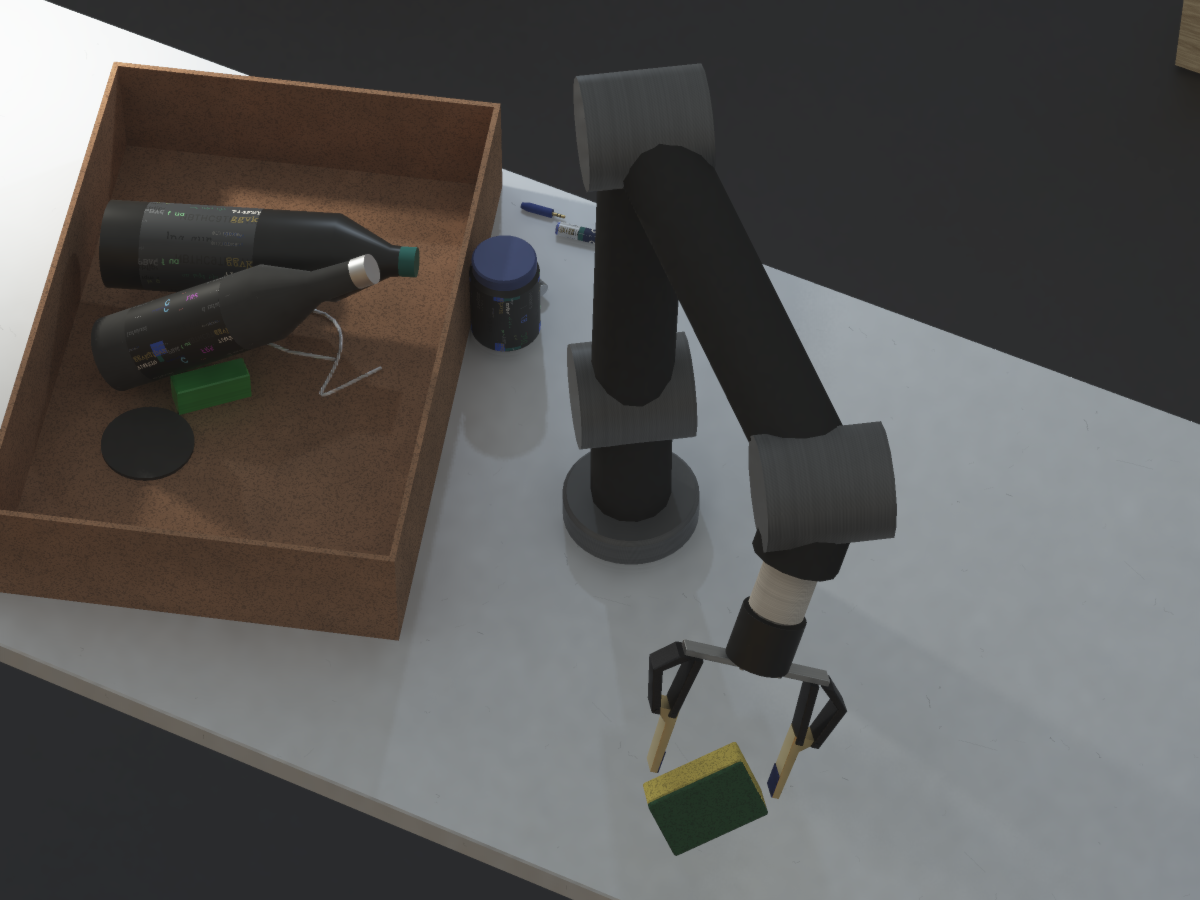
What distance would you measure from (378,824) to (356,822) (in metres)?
0.024

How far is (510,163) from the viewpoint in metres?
5.677

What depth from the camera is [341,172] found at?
4.830m

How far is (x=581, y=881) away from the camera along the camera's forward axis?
4262 mm

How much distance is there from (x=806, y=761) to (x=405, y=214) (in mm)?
794

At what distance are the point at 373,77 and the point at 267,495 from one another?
4.331 feet

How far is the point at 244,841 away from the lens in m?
5.031

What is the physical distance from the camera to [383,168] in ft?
15.820

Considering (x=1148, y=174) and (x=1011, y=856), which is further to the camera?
(x=1148, y=174)

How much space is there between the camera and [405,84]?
5763 mm

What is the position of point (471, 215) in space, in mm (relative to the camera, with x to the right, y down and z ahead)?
(-127, -232, 4631)

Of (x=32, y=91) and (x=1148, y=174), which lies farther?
(x=1148, y=174)

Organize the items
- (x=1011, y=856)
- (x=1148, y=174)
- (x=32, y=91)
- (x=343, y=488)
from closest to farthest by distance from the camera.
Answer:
(x=1011, y=856) → (x=343, y=488) → (x=32, y=91) → (x=1148, y=174)

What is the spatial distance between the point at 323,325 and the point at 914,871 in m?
0.871

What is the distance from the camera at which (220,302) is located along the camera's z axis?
4527 mm

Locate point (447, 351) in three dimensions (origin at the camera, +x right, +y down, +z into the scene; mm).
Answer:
(-148, -96, 4547)

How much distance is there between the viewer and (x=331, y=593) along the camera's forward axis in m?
4.401
